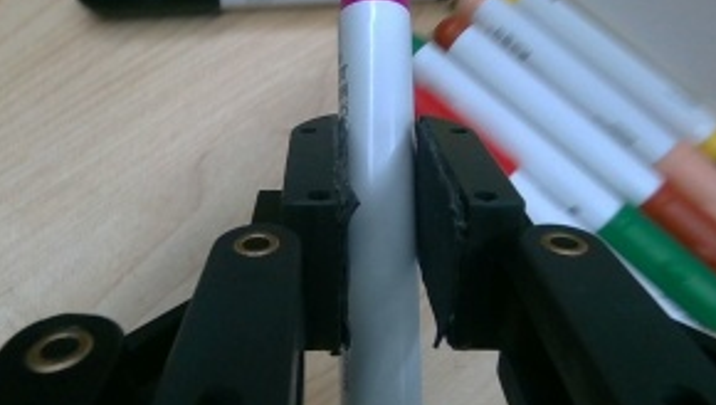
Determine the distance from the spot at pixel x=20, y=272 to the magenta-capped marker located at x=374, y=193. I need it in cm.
Around 11.0 centimeters
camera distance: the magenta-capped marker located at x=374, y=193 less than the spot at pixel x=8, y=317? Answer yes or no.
Yes
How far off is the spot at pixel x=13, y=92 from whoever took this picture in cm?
Around 16.8 centimeters
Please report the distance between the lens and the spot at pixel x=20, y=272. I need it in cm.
Around 14.9 centimeters
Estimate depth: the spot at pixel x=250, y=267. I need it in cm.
Around 7.2 centimeters
